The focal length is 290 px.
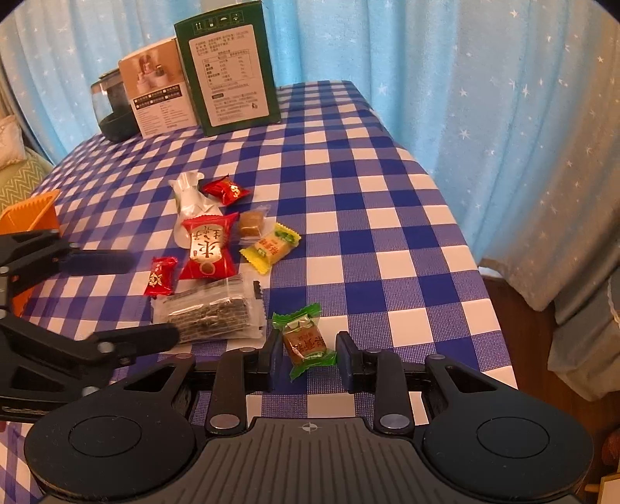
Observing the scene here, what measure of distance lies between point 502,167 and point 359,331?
2.397 ft

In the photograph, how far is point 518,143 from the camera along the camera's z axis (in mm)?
562

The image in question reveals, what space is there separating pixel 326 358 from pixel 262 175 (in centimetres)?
23.8

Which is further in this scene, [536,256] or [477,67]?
[536,256]

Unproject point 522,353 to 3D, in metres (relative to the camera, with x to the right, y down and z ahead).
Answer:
(0.807, 0.323, 0.848)

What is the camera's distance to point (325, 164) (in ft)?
1.030

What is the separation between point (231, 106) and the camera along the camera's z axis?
0.377 m

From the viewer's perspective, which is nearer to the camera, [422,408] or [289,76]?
[422,408]

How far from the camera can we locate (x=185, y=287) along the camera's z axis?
0.227 m

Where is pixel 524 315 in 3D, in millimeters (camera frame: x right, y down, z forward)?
(878, 194, 934)

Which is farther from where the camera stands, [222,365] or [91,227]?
[91,227]

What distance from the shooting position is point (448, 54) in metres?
0.466

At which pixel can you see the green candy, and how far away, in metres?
(302, 341), 0.142 metres

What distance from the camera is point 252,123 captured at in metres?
0.404

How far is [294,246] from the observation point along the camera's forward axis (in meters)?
0.236

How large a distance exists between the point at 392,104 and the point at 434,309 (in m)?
0.642

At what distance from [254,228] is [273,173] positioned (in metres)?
0.097

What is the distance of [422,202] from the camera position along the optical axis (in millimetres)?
263
